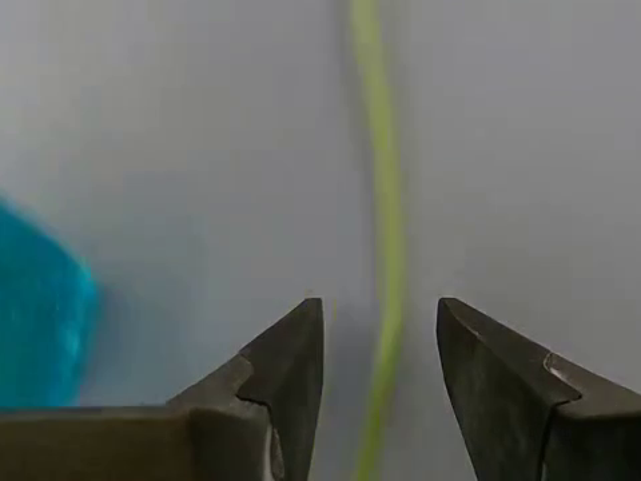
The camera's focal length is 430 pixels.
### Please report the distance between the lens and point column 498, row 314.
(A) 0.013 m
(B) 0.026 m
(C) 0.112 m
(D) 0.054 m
(C) 0.112 m

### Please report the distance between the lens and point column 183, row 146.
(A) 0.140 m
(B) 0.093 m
(A) 0.140 m

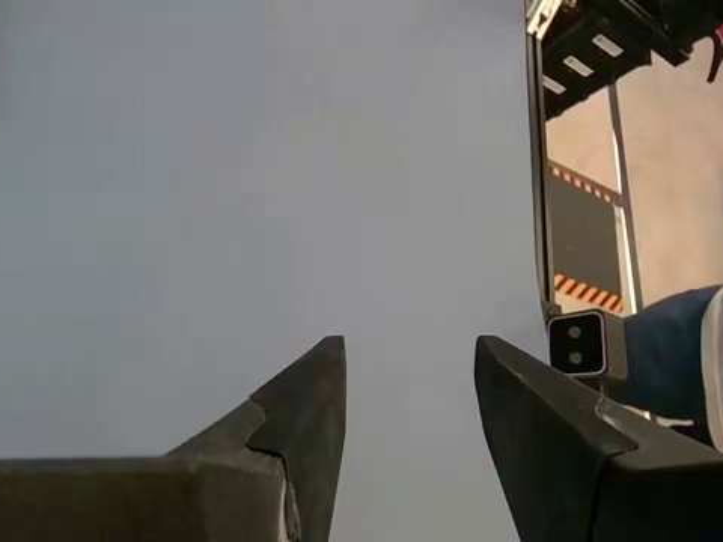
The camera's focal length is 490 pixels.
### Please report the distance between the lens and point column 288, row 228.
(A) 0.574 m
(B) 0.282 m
(B) 0.282 m

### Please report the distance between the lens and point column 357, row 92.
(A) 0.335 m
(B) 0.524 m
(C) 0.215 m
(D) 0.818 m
(A) 0.335 m

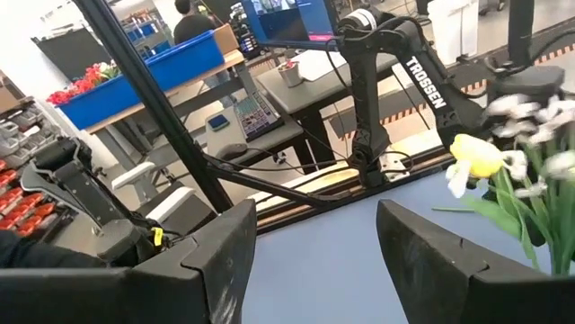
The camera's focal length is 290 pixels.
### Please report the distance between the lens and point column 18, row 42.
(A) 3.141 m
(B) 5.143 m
(A) 3.141 m

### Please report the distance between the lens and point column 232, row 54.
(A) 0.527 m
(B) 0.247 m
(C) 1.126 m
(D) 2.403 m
(D) 2.403 m

